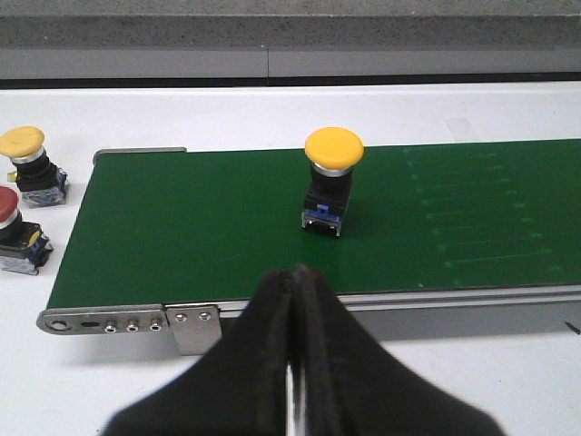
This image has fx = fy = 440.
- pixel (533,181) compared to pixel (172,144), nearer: pixel (533,181)
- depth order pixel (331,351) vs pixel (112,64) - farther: pixel (112,64)
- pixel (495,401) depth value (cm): 32.0
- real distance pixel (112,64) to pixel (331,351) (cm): 56.4
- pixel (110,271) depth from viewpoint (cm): 30.8
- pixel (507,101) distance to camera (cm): 57.3
